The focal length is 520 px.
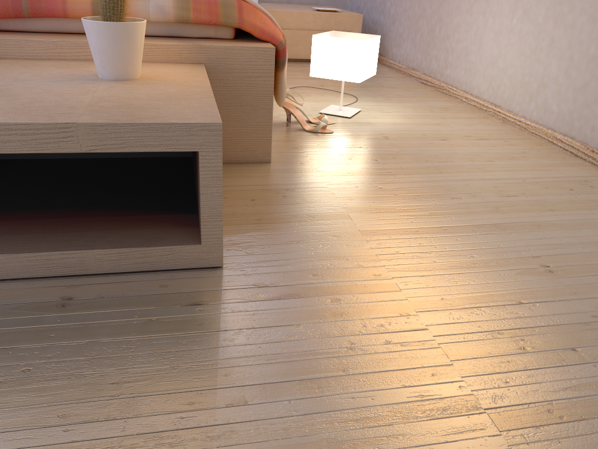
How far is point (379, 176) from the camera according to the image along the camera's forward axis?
1622 millimetres

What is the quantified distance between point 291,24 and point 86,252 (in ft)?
9.52

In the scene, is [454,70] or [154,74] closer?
[154,74]

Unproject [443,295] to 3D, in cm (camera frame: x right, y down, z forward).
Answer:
(29, 14, 103)

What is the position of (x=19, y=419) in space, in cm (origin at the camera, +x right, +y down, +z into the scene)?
(-37, 26, 69)

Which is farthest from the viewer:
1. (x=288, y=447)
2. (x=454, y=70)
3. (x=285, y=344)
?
(x=454, y=70)

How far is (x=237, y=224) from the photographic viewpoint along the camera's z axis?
4.13 feet

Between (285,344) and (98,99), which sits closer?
(285,344)

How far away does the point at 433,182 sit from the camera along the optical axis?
5.26ft

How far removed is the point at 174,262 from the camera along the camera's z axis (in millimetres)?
1044

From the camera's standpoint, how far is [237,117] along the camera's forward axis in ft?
5.22

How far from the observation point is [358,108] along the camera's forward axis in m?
2.45

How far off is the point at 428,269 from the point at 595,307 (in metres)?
0.33

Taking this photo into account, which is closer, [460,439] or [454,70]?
[460,439]

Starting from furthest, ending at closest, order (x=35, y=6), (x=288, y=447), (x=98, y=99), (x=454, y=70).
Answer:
(x=454, y=70)
(x=35, y=6)
(x=98, y=99)
(x=288, y=447)

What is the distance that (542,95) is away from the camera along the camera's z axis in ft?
7.04

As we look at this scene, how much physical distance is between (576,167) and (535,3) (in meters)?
0.80

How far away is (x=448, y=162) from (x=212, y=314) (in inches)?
45.3

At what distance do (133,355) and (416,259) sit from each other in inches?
25.0

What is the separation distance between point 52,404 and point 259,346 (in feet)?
1.03

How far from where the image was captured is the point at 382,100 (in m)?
2.63

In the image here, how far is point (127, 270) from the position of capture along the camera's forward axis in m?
1.03

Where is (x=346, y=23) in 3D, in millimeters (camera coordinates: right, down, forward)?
(329, -1391, 3580)
